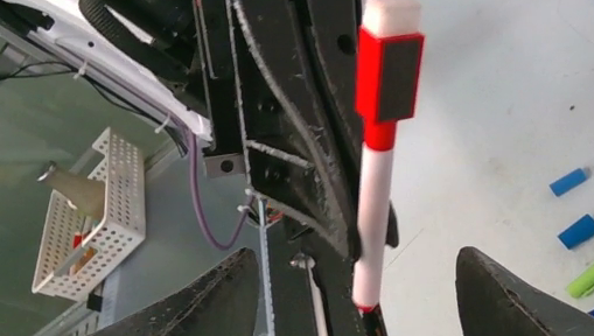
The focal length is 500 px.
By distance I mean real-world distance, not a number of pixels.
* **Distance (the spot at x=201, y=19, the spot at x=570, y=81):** 403 mm
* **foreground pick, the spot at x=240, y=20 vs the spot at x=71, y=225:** the spot at x=240, y=20
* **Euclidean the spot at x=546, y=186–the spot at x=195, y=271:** 506 mm
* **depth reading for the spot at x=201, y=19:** 207 mm
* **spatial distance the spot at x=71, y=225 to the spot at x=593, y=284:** 946 mm
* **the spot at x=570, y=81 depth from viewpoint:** 469 mm
